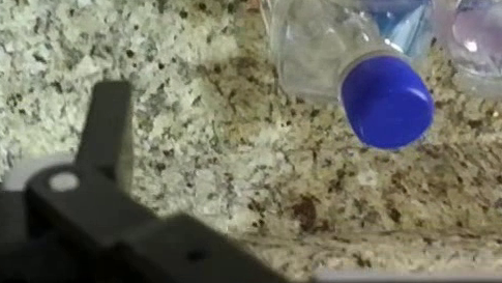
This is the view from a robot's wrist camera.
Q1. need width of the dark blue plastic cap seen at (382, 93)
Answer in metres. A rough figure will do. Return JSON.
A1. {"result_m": 0.03}

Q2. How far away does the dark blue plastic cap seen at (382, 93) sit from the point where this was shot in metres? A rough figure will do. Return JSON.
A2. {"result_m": 0.27}

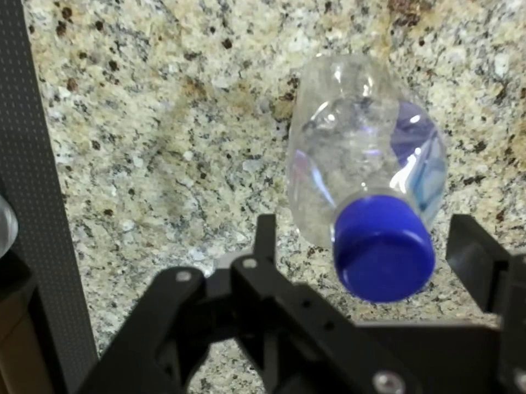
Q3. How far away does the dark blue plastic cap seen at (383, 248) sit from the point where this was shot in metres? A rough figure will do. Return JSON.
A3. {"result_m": 0.11}

